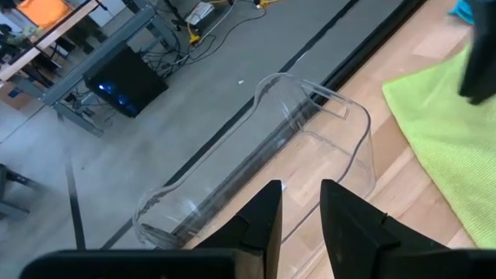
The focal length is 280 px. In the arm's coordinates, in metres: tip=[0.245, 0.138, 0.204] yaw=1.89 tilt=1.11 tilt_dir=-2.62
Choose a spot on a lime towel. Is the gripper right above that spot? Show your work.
Lime towel: at (480, 145)
Going straight down, the gripper lands: below the picture
Offset right in the picture ≈ 0.147 m
Offset up in the picture ≈ 0.143 m
Picture right, in the arm's axes = (cos(yaw), sin(yaw)) = (cos(1.89), sin(1.89)) = (-0.314, 0.949)
Picture up, in the arm's axes = (-sin(yaw), cos(yaw)) = (-0.949, -0.314)
Move = offset right · picture right + offset up · picture up = 0.147 · (-0.314, 0.949) + 0.143 · (-0.949, -0.314) = (-0.182, 0.095) m
New position = tip + move = (0.245, 0.138) + (-0.182, 0.095) = (0.063, 0.233) m
Distance to move = √((-0.182)² + 0.095²) = 0.205 m
Lined up (within 0.02 m)? 0.205 ≥ 0.02, so no
